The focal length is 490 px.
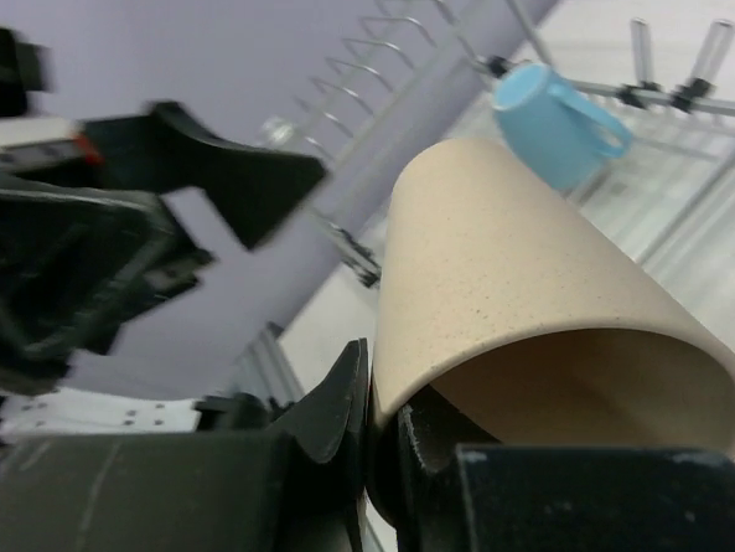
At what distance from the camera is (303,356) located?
71.1cm

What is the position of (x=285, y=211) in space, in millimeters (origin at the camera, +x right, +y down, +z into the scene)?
(-43, -34, 259)

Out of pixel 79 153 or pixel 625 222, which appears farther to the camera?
pixel 625 222

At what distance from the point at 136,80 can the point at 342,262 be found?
39.5 cm

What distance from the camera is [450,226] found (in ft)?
0.416

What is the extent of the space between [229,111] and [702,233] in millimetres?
565

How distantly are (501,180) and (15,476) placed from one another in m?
0.132

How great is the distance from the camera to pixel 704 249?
39.1 centimetres

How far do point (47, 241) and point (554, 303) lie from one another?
0.597ft

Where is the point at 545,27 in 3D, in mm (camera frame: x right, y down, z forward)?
(269, -373, 725)

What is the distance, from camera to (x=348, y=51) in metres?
0.689

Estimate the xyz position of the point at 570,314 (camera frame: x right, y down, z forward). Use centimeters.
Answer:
(3.6, 0.7, 8.5)

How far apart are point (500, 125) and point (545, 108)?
46 millimetres

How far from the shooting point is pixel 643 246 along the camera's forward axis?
0.431 metres

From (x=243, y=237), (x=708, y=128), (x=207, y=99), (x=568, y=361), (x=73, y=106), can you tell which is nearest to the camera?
(x=568, y=361)

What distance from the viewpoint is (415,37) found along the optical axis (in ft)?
2.365

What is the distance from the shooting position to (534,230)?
4.37 inches

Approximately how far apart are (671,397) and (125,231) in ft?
0.559

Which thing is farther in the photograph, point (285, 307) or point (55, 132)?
point (285, 307)

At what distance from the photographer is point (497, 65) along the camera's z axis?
0.605m

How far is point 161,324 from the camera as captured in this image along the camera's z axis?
748 mm

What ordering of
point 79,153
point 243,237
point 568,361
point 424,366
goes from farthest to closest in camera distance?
point 243,237
point 79,153
point 568,361
point 424,366

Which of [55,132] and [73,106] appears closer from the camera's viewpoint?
[55,132]
